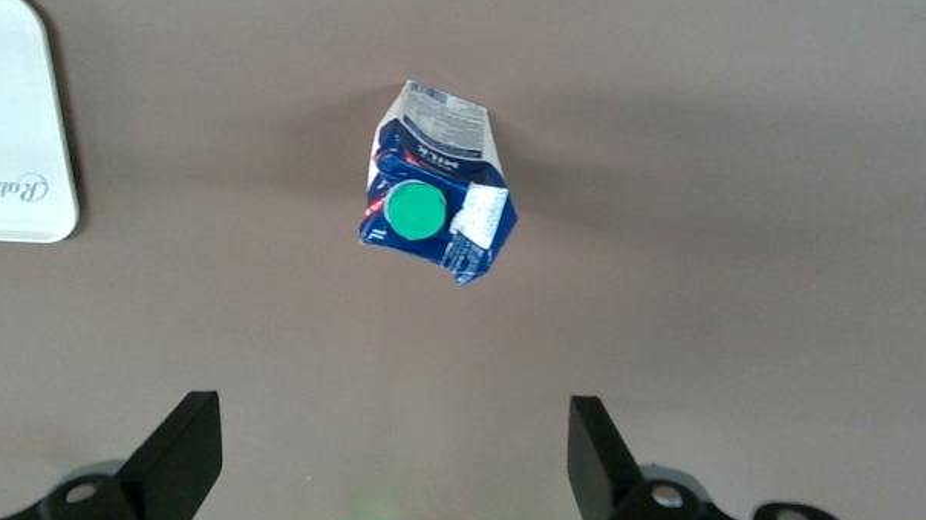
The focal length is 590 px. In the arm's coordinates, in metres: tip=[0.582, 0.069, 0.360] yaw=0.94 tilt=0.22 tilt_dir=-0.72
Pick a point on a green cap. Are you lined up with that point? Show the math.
Green cap: pixel (414, 204)
Going straight down, the gripper lands at: (423, 202)
Gap right in the image ~ -0.005 m
Gap up in the image ~ -0.001 m
Image right, in the arm's axes = (cos(yaw), sin(yaw)) = (cos(0.94), sin(0.94)) = (0.590, 0.808)
Image up, in the arm's axes = (-sin(yaw), cos(yaw)) = (-0.808, 0.590)
Move = gap right * image right + gap up * image up = -0.005 * (0.590, 0.808) + (-0.001) * (-0.808, 0.590) = (-0.002, -0.005) m
Target = tip + move = (0.582, 0.069) + (-0.002, -0.005) = (0.580, 0.064) m
Distance to move = sqrt((-0.002)**2 + (-0.005)**2) = 0.005 m
Lined up (within 0.02 m)? 0.005 < 0.02, so yes
